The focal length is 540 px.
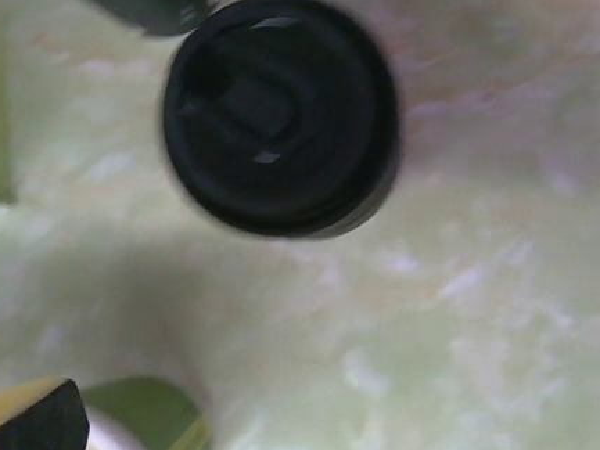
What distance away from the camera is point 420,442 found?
262 mm

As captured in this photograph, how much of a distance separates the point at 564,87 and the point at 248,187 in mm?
177

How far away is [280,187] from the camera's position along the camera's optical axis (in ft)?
0.629

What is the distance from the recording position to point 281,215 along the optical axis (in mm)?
193

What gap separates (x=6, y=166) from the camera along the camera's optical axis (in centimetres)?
28.9

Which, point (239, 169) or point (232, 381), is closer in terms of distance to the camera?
point (239, 169)

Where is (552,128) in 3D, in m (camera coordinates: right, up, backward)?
(0.127, 0.049, -0.261)

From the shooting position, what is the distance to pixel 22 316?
289 mm

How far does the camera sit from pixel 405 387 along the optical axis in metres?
0.264

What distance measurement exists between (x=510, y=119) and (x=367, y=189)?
0.116 metres

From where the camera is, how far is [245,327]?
27.5 centimetres

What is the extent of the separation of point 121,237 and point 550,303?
0.218 meters

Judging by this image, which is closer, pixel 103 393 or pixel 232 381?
pixel 103 393

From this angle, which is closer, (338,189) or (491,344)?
(338,189)

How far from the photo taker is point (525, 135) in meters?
0.262

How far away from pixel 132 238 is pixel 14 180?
0.072 meters

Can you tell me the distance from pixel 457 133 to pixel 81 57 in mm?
204

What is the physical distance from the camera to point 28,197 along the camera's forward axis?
0.292 metres

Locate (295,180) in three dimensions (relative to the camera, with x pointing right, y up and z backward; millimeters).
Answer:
(-1, 16, -191)

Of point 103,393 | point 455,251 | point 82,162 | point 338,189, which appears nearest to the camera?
point 338,189

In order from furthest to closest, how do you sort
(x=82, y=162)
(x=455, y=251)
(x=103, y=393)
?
(x=82, y=162) → (x=455, y=251) → (x=103, y=393)

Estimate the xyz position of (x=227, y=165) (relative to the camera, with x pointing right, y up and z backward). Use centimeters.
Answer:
(-2.5, 2.1, -19.1)

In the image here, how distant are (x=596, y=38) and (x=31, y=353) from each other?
1.087 feet
